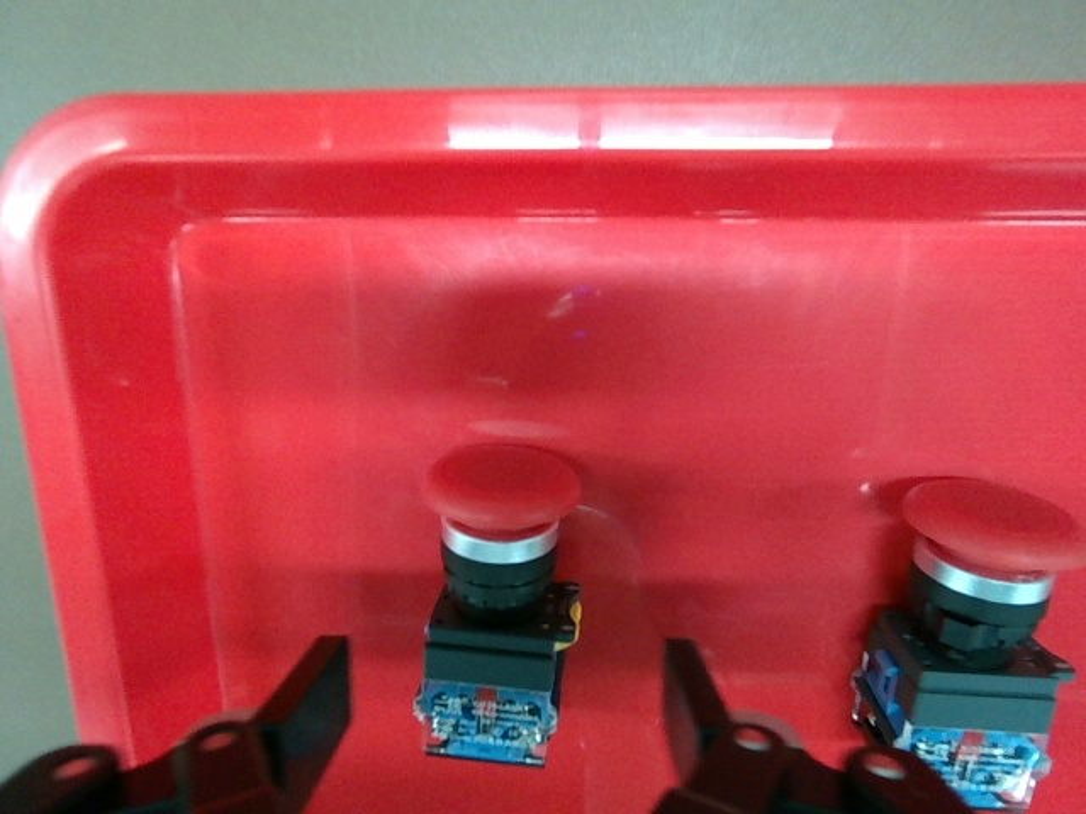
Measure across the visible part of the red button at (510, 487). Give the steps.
Real size: about 3.8 cm
Edge pixels: (423, 487), (579, 487)
Size in the image = 579 - 423 = 156 px
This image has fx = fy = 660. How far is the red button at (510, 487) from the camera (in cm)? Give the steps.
Distance from the camera = focal length * real size / size in the image = 660 * 3.8 / 156 = 16.1 cm
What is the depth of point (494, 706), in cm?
16.3
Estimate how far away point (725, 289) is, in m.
0.163
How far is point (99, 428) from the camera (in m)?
0.160
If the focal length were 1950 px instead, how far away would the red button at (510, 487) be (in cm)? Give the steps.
Distance from the camera = focal length * real size / size in the image = 1950 * 3.8 / 156 = 47.5 cm
